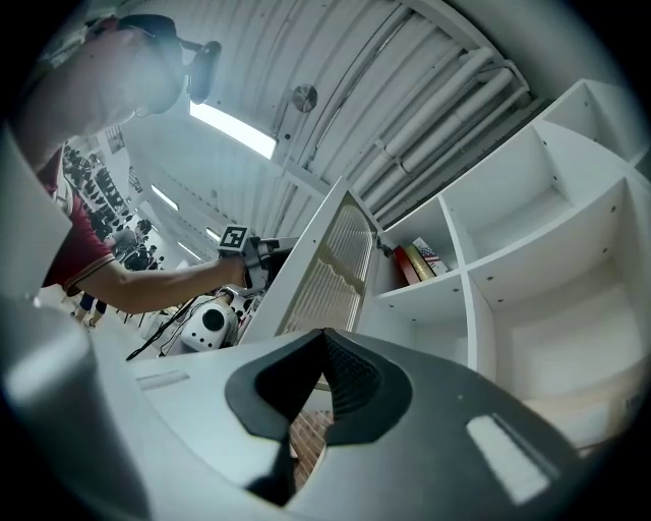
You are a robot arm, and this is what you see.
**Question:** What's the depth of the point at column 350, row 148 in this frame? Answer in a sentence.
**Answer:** Measured from the camera, the point at column 350, row 148 is 125.5 centimeters away.

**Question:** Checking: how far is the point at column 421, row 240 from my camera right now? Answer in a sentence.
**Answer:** The range from the camera to the point at column 421, row 240 is 49.9 centimeters.

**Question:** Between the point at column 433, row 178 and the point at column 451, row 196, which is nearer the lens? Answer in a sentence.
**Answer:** Between the point at column 451, row 196 and the point at column 433, row 178, the one more in the foreground is the point at column 451, row 196.

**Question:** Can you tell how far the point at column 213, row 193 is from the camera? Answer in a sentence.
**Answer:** The distance between the camera and the point at column 213, row 193 comes out to 236.2 centimeters.

